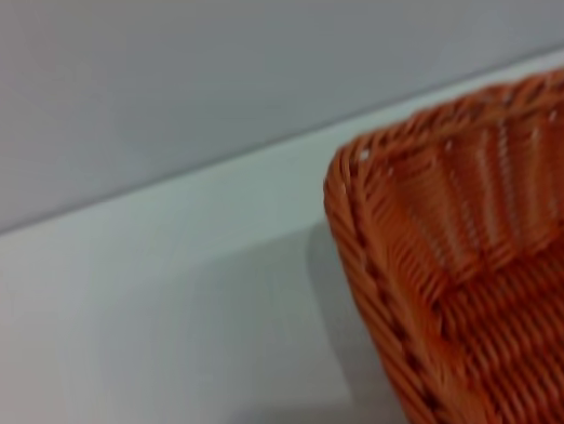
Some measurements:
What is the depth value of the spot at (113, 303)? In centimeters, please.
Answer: 36.2 cm.
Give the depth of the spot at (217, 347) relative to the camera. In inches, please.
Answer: 13.3 in.
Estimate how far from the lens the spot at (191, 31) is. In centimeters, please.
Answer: 34.2 cm.
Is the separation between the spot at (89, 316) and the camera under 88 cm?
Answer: Yes.
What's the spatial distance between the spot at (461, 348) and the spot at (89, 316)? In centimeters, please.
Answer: 19.5 cm.
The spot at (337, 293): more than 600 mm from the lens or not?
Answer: No.
